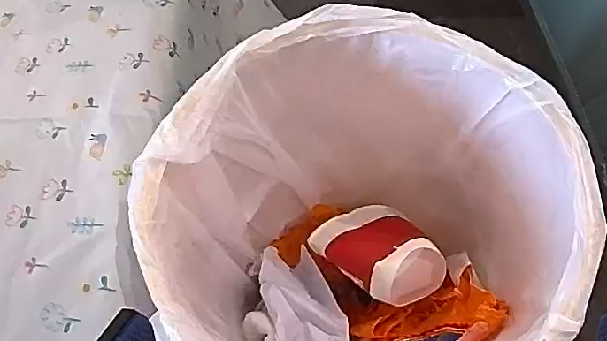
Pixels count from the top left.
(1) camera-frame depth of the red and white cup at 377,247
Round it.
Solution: 39 cm
